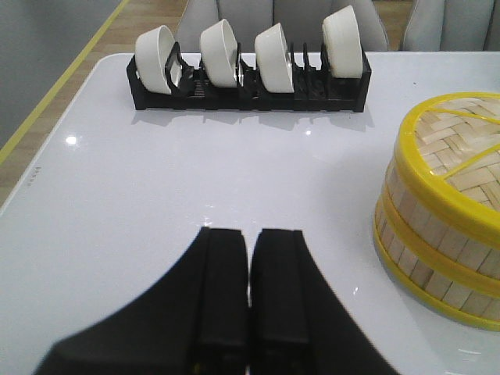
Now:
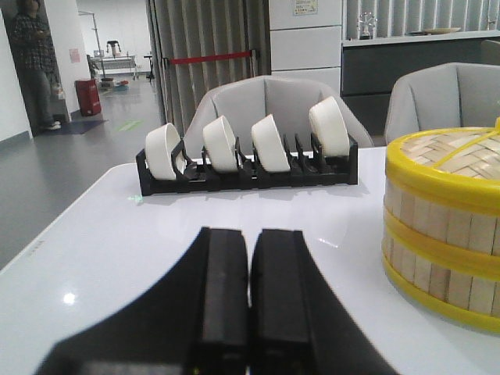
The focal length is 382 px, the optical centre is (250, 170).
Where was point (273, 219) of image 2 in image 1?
[271, 152]
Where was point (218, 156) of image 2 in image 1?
[216, 71]
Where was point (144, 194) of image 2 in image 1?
[138, 108]
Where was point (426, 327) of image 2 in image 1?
[400, 308]
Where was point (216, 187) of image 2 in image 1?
[214, 105]
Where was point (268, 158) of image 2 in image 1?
[271, 77]
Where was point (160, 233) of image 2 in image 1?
[157, 166]
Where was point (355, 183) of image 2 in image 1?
[361, 110]
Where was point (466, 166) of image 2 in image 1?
[477, 186]
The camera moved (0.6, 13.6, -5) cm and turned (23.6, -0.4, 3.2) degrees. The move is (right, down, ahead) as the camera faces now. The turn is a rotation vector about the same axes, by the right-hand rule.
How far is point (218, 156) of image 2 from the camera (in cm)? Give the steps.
In image 1: (216, 71)
Lens distortion: small
Corrected for the turn = (216, 71) rotated by (-23.6, 0.4, -3.2) degrees = (218, 233)
Disparity in y = 233 - 156 = 77 px
Pixels from centre = 233 - 170 = 63 px
Depth = (focal length × move down - pixels from centre × move ahead) / disparity = (382 × 13.6 - 63 × (-5)) / 77 = (5195.2 - (-315)) / 77 = 5510.2 / 77 = 71.6 cm
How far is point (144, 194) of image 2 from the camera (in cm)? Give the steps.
In image 1: (138, 108)
Lens distortion: small
Corrected for the turn = (138, 108) rotated by (-23.6, 0.4, -3.2) degrees = (140, 274)
Disparity in y = 274 - 194 = 80 px
Pixels from centre = 274 - 170 = 104 px
Depth = (focal length × move down - pixels from centre × move ahead) / disparity = (382 × 13.6 - 104 × (-5)) / 80 = (5195.2 - (-520)) / 80 = 5715.2 / 80 = 71.4 cm
